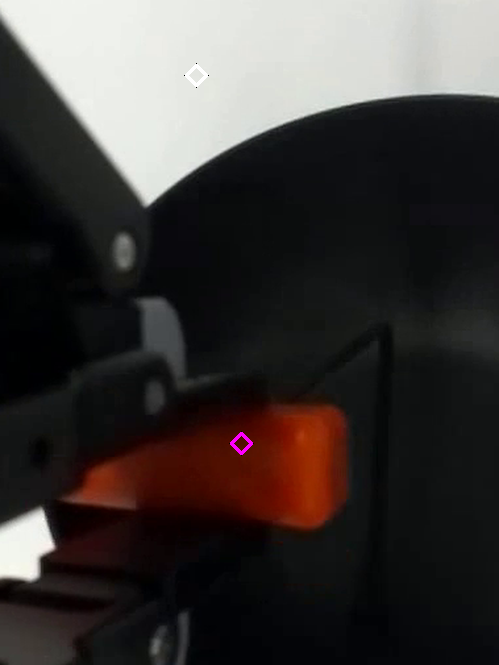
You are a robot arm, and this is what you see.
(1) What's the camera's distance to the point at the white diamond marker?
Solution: 0.361 metres.
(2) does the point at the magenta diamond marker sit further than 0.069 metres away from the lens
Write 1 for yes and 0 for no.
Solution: 1
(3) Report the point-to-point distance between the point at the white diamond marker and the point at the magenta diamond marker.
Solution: 0.231 metres.
